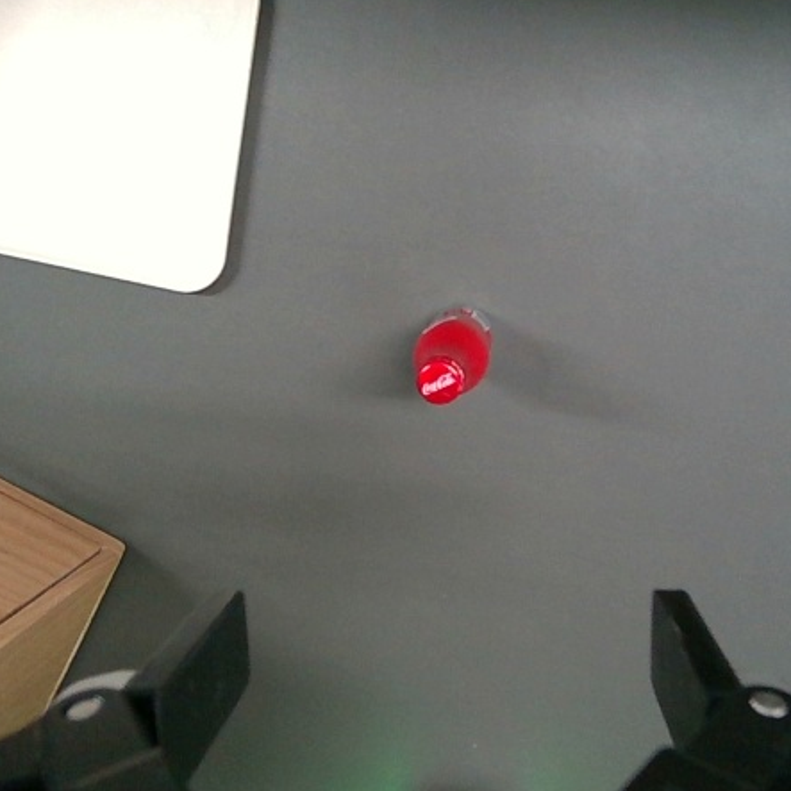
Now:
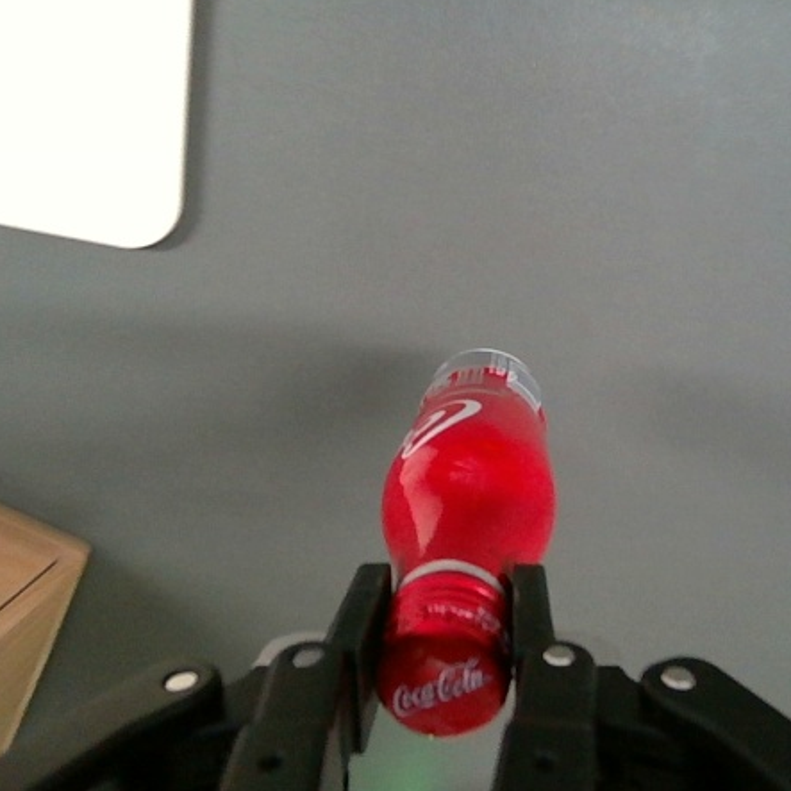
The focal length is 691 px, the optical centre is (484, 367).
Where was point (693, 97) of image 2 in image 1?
[630, 188]
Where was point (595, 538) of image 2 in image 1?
[554, 547]
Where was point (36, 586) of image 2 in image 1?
[84, 569]
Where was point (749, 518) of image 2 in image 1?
[684, 533]
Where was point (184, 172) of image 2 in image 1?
[231, 235]
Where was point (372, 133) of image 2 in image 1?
[379, 209]
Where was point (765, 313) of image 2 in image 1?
[691, 359]
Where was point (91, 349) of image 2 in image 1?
[145, 374]
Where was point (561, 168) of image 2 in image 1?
[527, 240]
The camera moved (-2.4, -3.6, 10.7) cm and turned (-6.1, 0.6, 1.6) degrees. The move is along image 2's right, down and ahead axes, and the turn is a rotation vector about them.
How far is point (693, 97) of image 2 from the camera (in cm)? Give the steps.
In image 1: (630, 188)
Lens distortion: small
With the camera's turn undone = (630, 188) rotated by (6.1, -0.6, -1.6) degrees = (621, 103)
Disparity in x = 621 - 693 = -72 px
Pixels from centre = 621 - 484 = 137 px
Depth = (focal length * move right - pixels from centre * move ahead) / disparity = (691 * (-2.4) - 137 * 10.7) / (-72) = (-1658.4 - 1465.9) / (-72) = -3124.3 / (-72) = 43.4 cm
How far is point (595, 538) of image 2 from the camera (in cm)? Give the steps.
In image 1: (554, 547)
Lens distortion: small
With the camera's turn undone = (554, 547) rotated by (6.1, -0.6, -1.6) degrees = (549, 468)
Disparity in y = 468 - 538 = -70 px
Pixels from centre = 468 - 367 = 101 px
Depth = (focal length * move down - pixels from centre * move ahead) / disparity = (691 * (-3.6) - 101 * 10.7) / (-70) = (-2487.6 - 1080.7) / (-70) = -3568.3 / (-70) = 51.0 cm
